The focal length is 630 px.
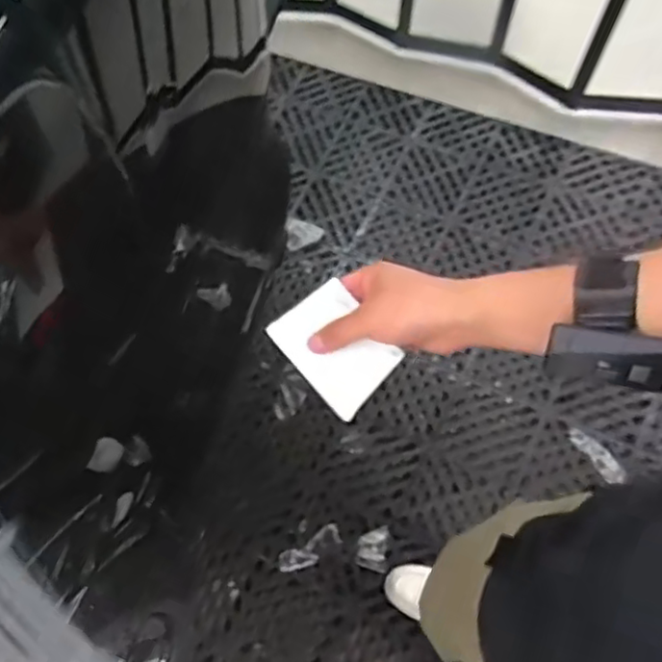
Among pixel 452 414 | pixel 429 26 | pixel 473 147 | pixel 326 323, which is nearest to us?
pixel 326 323

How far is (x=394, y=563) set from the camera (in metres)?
1.401

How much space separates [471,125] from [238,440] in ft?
4.025

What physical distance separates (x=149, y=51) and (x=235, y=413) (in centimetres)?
89.5

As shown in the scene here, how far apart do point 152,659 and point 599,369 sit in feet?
3.074

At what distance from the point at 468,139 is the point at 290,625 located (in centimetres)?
148.7

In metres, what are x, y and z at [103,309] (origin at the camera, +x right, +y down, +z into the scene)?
(-0.593, -0.058, 1.604)

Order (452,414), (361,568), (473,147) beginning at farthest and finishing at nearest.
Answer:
(473,147)
(452,414)
(361,568)

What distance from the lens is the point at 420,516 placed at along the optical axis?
1470mm

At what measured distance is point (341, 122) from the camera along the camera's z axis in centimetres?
215.8

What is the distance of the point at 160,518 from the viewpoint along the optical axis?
54.70 inches

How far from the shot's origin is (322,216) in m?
1.953

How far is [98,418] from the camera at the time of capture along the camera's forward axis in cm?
139.7

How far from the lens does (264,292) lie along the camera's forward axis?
176.3cm

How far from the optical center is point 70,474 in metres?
1.286

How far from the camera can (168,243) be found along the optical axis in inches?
69.31

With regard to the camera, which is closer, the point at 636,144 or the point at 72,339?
the point at 72,339

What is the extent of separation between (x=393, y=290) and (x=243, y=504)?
1.104 meters

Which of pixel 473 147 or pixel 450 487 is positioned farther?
pixel 473 147

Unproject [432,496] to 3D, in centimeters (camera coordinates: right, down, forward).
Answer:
(23.4, 38.7, 148.8)

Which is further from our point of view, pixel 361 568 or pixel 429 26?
pixel 429 26

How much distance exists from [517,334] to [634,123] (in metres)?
1.790

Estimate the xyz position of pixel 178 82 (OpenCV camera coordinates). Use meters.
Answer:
(-0.372, -0.597, 1.560)
